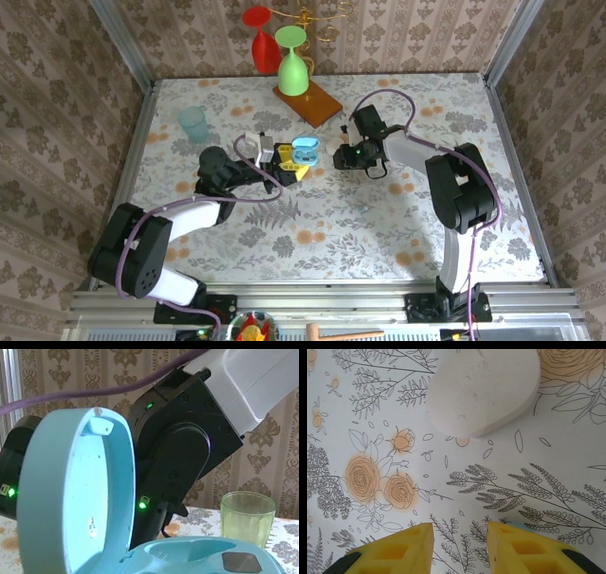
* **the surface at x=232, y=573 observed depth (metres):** 0.075
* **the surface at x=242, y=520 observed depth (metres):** 0.502
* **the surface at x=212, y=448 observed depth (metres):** 0.247
